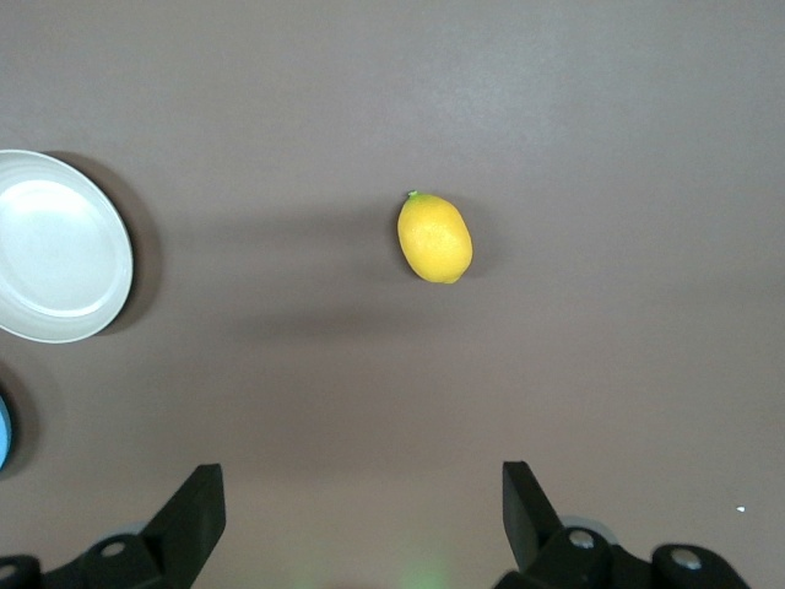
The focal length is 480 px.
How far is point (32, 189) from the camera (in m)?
0.479
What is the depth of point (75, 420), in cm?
56.3
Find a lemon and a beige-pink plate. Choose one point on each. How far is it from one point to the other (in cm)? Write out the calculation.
Lemon: at (434, 238), depth ~ 42.3 cm
Beige-pink plate: at (55, 246), depth ~ 49.5 cm
Difference in the image plane ~ 39.2 cm
Depth difference = 49.5 - 42.3 = 7.2 cm
Straight-line distance = sqrt(difference in the image plane**2 + depth difference**2) = sqrt(39.2**2 + 7.2**2) = 39.9 cm
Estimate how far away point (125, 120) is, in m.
0.462
